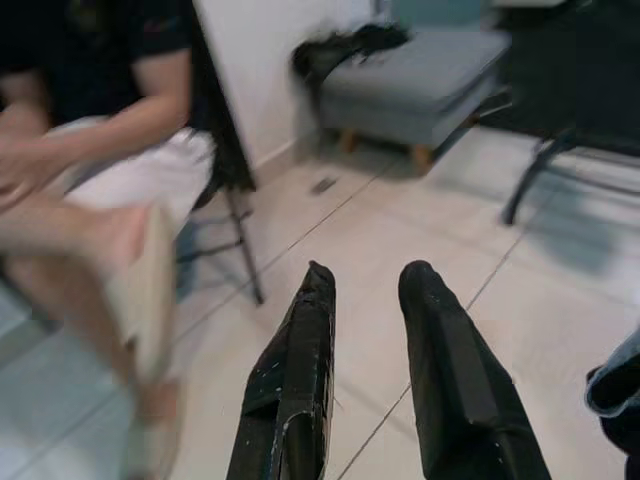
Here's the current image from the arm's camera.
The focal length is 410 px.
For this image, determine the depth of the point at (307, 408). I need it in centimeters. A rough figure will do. I'd say 6cm.
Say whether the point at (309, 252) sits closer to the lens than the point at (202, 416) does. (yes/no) No
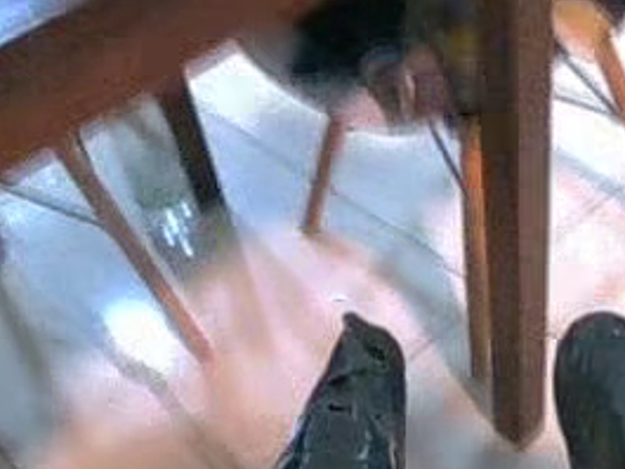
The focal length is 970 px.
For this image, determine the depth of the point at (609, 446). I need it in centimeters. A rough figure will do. I'd say 8cm.
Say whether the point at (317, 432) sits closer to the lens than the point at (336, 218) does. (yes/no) Yes
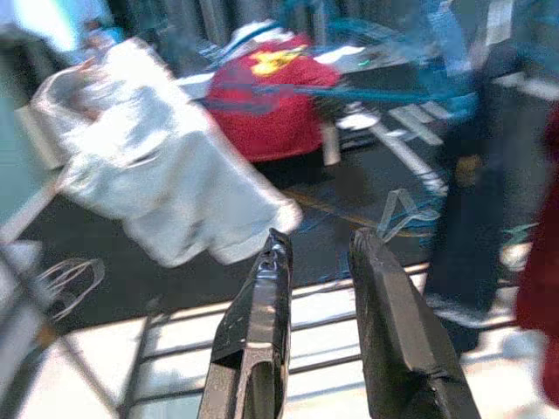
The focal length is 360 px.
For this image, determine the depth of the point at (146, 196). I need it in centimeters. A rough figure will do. I'd say 41cm.
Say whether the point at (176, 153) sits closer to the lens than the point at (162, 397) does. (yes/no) Yes
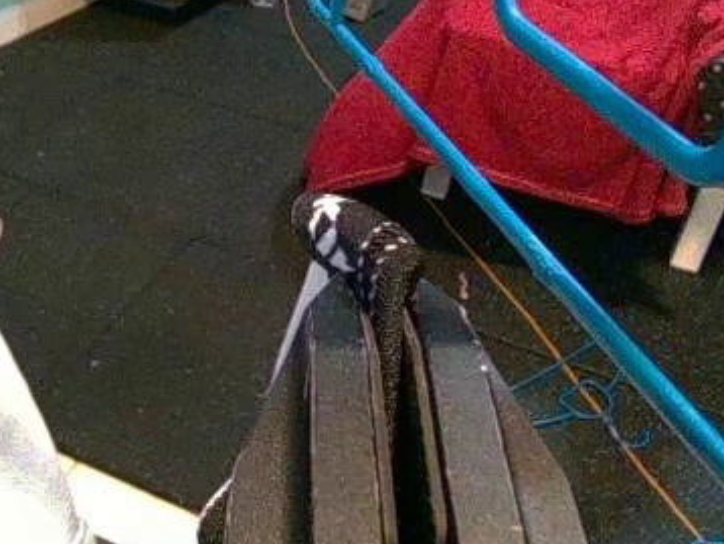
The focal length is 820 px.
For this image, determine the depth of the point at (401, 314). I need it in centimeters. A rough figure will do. I'd say 9cm.
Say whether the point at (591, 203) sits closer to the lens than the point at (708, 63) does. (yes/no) No
